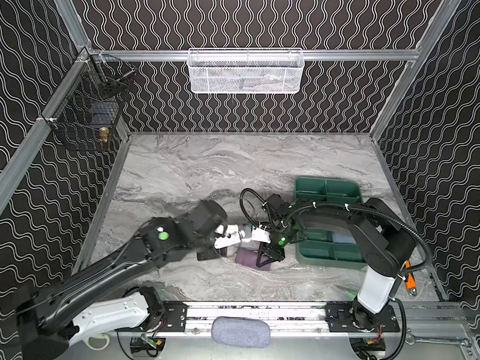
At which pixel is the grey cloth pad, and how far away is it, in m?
(232, 331), 0.713 m
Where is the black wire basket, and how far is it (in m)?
(87, 111), 0.950 m
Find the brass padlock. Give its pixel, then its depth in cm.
(103, 130), 83.5 cm
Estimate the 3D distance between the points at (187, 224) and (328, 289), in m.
0.55
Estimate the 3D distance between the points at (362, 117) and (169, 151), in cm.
88.9
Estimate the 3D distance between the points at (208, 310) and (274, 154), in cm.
65.4
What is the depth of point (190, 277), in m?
0.84
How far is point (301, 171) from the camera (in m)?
1.10
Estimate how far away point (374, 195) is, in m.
1.02
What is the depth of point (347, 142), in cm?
119.7
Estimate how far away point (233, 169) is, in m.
1.10
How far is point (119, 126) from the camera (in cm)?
121.0
